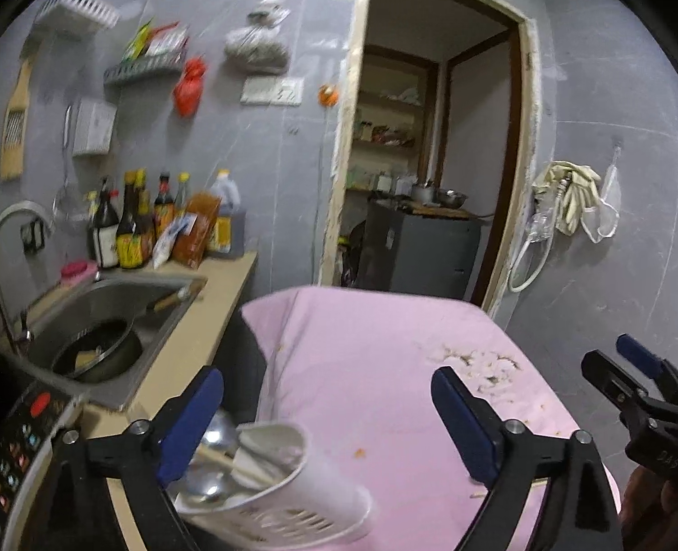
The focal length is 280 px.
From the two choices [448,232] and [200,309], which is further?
[448,232]

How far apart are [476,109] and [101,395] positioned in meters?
1.994

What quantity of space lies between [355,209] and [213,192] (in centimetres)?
153.9

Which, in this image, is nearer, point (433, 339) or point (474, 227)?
point (433, 339)

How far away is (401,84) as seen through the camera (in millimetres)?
1812

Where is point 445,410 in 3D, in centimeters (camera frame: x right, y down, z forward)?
(4.2, 5.1, 9.2)

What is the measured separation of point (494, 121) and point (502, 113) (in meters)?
0.084

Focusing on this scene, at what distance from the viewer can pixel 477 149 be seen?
1.385 metres

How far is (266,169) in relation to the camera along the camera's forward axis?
29.58 inches

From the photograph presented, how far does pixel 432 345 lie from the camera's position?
1.658ft

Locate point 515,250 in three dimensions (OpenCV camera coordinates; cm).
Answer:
(70.1, -10.8, 94.3)

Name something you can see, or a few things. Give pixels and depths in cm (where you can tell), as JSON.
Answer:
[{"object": "steel sink", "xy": [106, 313]}, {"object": "pink cloth", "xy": [377, 363], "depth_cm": 43.3}, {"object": "large spoon", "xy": [214, 435], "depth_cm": 16.5}, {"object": "white slotted utensil holder", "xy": [282, 493], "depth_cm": 12.0}, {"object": "doorway", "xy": [431, 182]}, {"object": "beige counter", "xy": [205, 336], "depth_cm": 42.1}]

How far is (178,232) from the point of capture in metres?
0.660

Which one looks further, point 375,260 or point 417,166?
point 417,166

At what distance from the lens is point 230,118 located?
673 mm

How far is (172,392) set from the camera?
11.54 inches

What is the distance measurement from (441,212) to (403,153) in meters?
0.997

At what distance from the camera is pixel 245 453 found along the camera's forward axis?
0.166m
